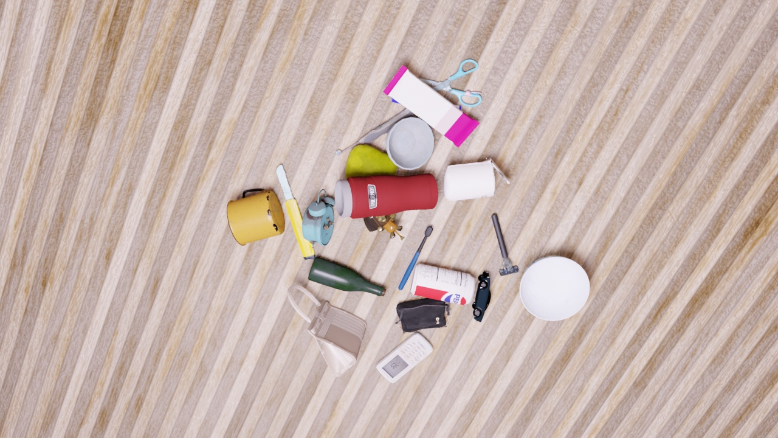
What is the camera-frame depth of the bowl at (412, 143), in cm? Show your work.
Edges: (410, 116), (410, 170)
True size parallel to the image plane ~ 11.0 cm
Size in pixels = 170 - 116 = 54 px
Focal length ~ 560 px
Depth = focal length * true size / size in pixels = 560 * 11.0 / 54 = 114.1 cm
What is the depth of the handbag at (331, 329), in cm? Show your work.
Edges: (296, 283), (348, 370)
True size parallel to the image plane ~ 21.9 cm
Size in pixels = sqrt((348 - 296)**2 + (370 - 283)**2) = 101 px
Depth = focal length * true size / size in pixels = 560 * 21.9 / 101 = 121.4 cm
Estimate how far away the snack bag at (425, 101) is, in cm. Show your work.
Edges: (391, 79), (469, 136)
True size parallel to the image plane ~ 19.6 cm
Size in pixels = sqrt((469 - 391)**2 + (136 - 79)**2) = 97 px
Depth = focal length * true size / size in pixels = 560 * 19.6 / 97 = 113.2 cm
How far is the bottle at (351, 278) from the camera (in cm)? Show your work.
Edges: (310, 267), (385, 291)
True size parallel to the image plane ~ 17.5 cm
Size in pixels = sqrt((385 - 310)**2 + (291 - 267)**2) = 79 px
Depth = focal length * true size / size in pixels = 560 * 17.5 / 79 = 124.1 cm
